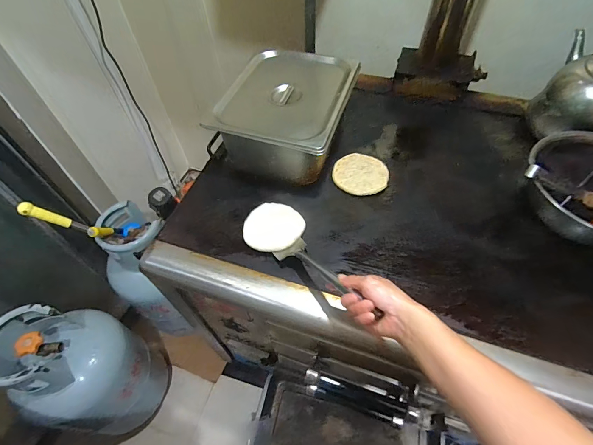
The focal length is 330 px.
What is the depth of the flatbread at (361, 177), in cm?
75.5
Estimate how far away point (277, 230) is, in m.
0.673
